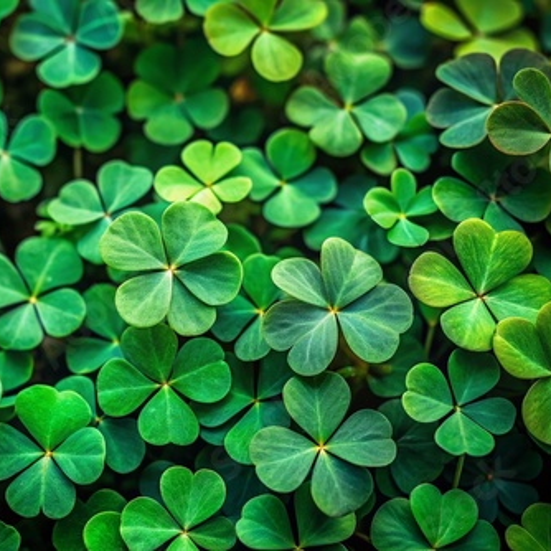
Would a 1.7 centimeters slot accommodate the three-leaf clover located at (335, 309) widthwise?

No.

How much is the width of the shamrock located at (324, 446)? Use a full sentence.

To grasp the shamrock located at (324, 446), the gripper must open about 2.6 centimeters.

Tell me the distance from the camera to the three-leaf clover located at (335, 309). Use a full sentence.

Relative to the camera, the three-leaf clover located at (335, 309) sits at a depth of 25.5 centimeters.

